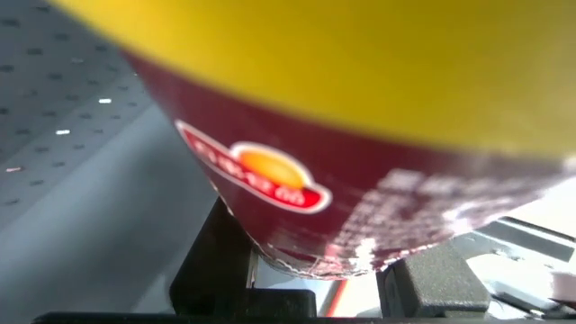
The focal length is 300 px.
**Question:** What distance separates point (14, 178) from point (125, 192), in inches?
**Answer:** 3.5

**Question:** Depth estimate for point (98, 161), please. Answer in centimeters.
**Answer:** 31.7

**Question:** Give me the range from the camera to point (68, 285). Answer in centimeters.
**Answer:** 24.2

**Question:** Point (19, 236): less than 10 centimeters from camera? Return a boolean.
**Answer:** False

